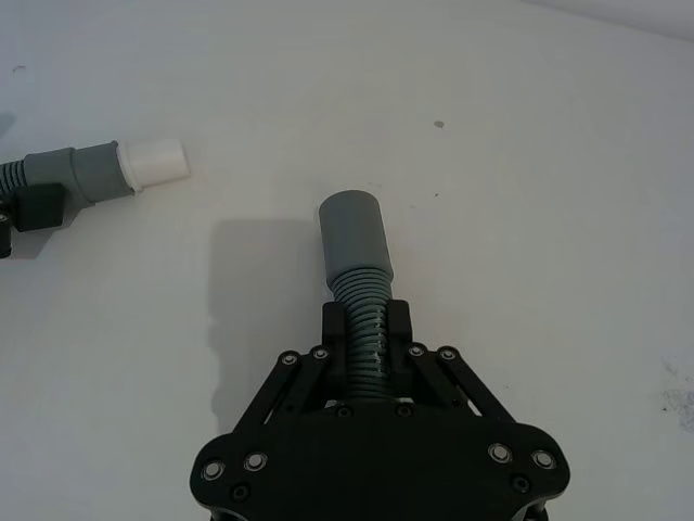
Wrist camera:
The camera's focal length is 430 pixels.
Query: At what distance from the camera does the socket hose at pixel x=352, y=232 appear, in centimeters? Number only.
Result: 18.3
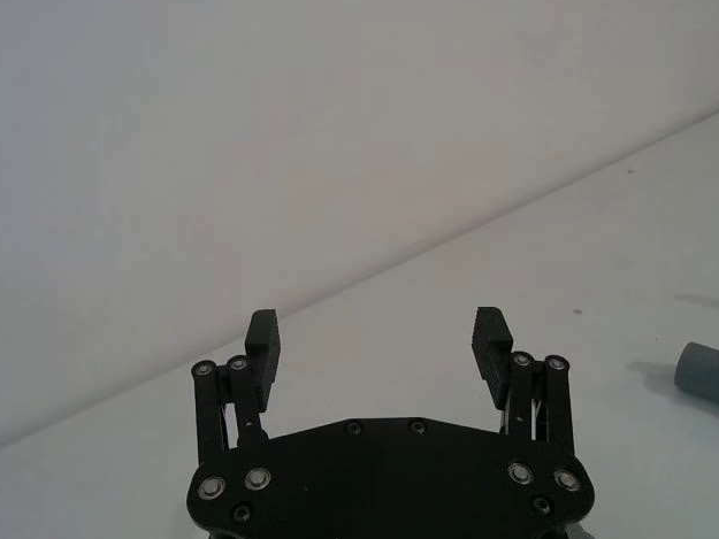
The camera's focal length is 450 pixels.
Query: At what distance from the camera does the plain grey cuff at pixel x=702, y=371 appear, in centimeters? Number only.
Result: 23.8
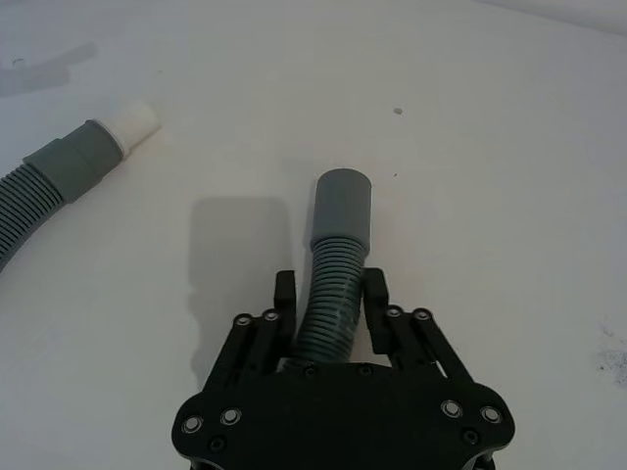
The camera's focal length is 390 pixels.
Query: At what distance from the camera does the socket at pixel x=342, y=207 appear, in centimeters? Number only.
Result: 18.2
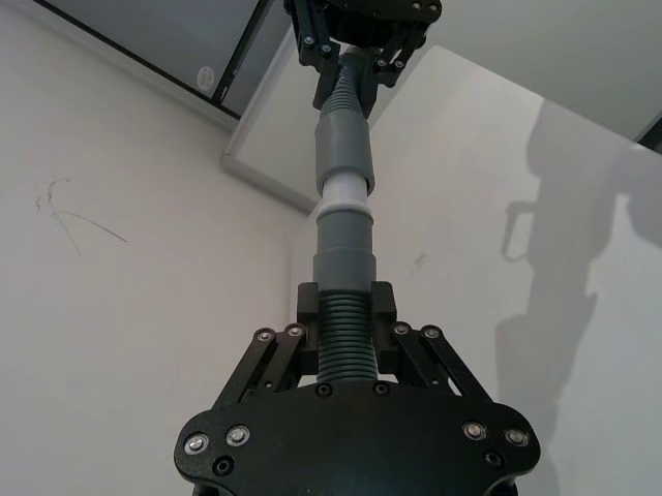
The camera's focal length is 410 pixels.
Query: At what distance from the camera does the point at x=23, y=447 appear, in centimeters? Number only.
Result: 43.3
